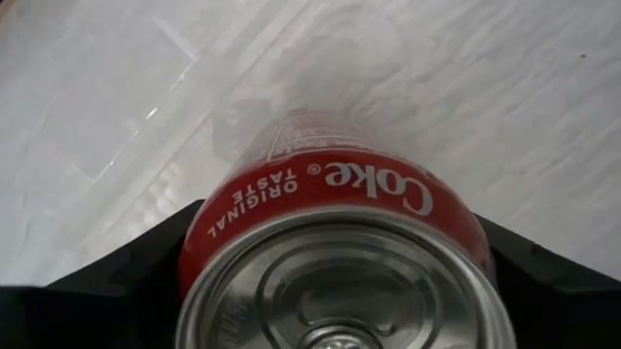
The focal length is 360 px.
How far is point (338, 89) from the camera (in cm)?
16.7
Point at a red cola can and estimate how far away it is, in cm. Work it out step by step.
Location: (336, 255)
Edge pixels: (190, 229), (482, 229)
Span in the image = 482 − 190 = 292 px
Actual span ≈ 5.7 cm
Distance = focal length × actual span / span in the image = 360 × 5.7 / 292 = 7.0 cm
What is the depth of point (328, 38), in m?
0.162
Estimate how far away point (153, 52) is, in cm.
17.0
